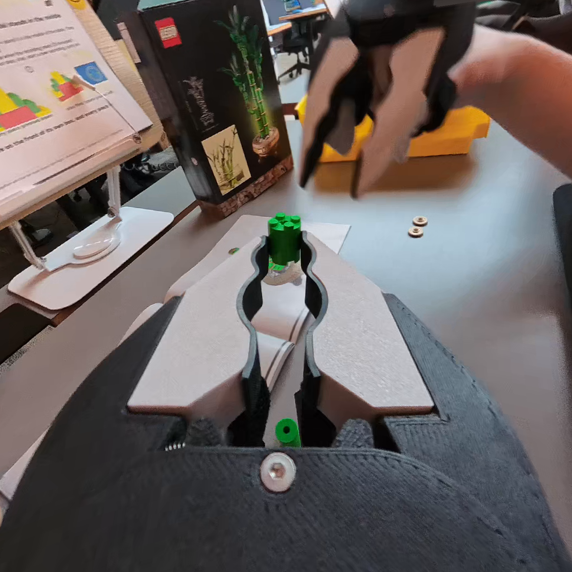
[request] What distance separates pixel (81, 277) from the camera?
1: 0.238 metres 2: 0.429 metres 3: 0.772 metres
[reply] 2: 0.429 metres
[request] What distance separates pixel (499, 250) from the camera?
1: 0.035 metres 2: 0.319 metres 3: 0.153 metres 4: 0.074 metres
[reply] 2: 0.319 metres
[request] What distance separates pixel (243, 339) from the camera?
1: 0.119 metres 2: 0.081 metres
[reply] 2: 0.081 metres
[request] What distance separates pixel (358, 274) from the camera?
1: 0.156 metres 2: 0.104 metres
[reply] 2: 0.104 metres
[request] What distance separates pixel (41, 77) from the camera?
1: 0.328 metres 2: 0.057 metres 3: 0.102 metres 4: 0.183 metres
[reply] 1: 0.328 metres
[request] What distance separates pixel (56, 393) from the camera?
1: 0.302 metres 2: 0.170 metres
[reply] 1: 0.302 metres
